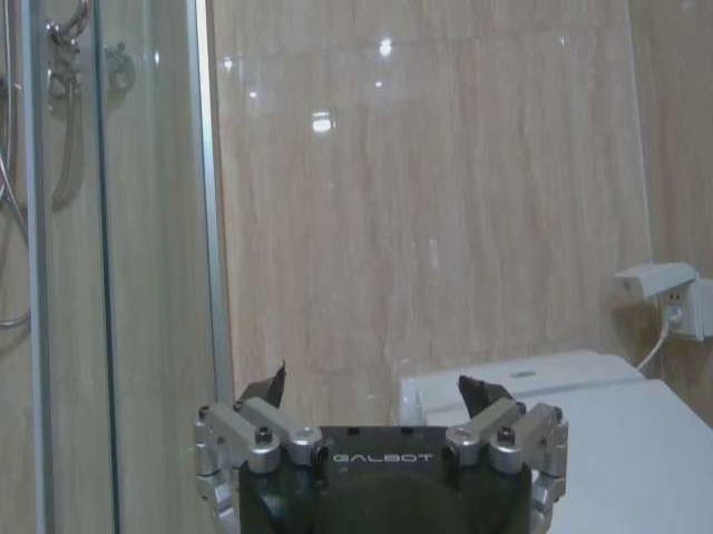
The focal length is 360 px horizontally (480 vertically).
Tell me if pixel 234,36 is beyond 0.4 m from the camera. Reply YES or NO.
YES
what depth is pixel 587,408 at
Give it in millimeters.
546 mm, roughly.
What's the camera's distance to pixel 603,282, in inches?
I'd say 34.8 in.
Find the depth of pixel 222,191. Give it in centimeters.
It's 83.4 cm away.
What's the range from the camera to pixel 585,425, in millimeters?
Around 531 mm.
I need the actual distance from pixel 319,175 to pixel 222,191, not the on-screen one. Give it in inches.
Around 8.8 in, point to point.
